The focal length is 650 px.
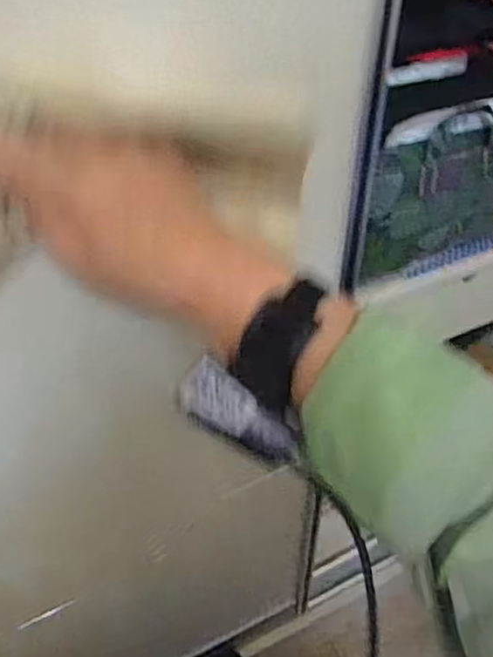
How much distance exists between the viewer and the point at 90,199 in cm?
35.8

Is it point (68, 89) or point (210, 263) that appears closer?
point (68, 89)

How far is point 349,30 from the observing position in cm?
41.1

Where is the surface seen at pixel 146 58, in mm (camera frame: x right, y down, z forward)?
(-57, -154, 357)

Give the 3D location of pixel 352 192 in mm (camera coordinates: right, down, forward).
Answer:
(86, -111, 514)

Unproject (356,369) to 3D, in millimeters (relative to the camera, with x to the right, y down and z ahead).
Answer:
(57, 20, 338)

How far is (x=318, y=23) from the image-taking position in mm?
400

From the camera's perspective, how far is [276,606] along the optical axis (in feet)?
3.43

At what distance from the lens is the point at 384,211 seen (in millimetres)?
681

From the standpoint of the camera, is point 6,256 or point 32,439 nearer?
point 6,256

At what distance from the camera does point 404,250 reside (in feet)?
2.43

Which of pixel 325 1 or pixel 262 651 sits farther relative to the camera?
pixel 262 651

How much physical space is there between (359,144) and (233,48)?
13.8 cm

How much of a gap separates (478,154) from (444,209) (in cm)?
7.0

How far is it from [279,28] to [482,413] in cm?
25.9

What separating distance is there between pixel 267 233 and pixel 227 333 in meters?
0.10

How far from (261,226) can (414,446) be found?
18.2 cm

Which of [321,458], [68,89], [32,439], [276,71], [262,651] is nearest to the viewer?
[68,89]

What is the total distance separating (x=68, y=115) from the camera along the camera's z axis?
0.33 meters

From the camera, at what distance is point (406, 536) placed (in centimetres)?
33.2

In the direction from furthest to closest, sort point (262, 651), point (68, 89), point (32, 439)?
1. point (262, 651)
2. point (32, 439)
3. point (68, 89)

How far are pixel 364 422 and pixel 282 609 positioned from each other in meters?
0.81

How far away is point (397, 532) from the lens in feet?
1.10
